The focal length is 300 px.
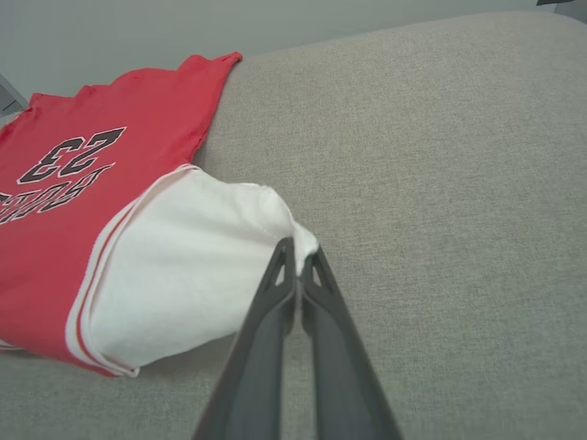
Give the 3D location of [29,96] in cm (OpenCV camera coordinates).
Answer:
(-66.1, -31.0, 70.8)

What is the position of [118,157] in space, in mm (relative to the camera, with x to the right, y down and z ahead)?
(-162, -57, 270)

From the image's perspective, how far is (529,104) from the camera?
24.9 centimetres

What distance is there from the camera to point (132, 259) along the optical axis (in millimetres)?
146

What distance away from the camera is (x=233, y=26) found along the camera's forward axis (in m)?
0.563

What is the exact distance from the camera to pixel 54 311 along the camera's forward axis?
0.160 meters

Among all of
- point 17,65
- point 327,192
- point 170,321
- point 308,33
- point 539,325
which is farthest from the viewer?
point 17,65

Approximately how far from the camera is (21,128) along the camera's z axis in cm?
37.7

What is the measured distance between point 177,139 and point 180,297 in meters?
0.181

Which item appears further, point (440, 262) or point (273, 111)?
point (273, 111)

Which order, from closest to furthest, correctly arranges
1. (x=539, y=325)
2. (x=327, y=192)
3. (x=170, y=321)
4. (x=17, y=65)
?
(x=170, y=321), (x=539, y=325), (x=327, y=192), (x=17, y=65)

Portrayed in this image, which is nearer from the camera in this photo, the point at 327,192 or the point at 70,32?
the point at 327,192

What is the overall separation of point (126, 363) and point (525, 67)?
0.396 meters

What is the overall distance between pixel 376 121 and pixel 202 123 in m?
0.164

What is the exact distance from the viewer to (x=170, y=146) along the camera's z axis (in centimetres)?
26.0

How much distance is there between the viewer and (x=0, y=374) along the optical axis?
0.656 ft

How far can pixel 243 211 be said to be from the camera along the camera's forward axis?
0.134m

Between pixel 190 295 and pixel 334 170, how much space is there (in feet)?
0.495

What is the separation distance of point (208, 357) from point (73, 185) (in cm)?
19.6

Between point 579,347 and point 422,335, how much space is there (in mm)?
80

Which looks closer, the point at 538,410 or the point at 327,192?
the point at 538,410

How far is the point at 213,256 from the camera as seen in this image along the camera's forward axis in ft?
0.442

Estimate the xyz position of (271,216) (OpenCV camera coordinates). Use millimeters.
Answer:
(-9, -2, 125)
